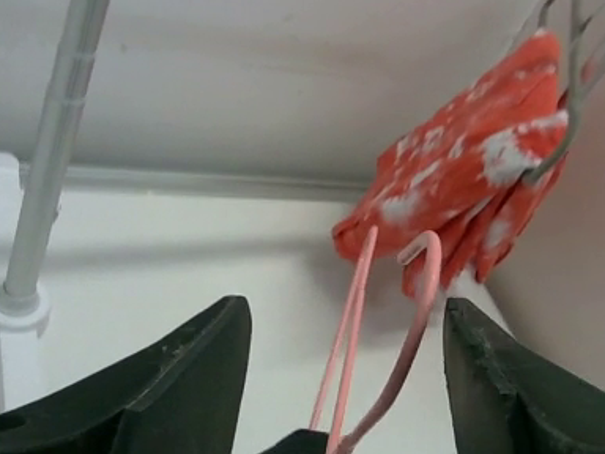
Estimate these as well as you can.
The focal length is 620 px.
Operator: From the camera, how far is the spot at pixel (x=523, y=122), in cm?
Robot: It's roughly 52.9 cm from the lens.
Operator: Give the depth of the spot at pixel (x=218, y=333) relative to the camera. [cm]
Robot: Maybe 12.3 cm.
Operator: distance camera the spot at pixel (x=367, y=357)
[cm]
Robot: Estimated at 68.1 cm.
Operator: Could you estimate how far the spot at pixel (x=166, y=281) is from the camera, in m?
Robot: About 0.652 m.
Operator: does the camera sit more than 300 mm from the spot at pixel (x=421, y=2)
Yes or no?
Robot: yes
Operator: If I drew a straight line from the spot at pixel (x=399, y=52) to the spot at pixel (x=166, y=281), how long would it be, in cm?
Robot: Roughly 41.0 cm in a straight line.
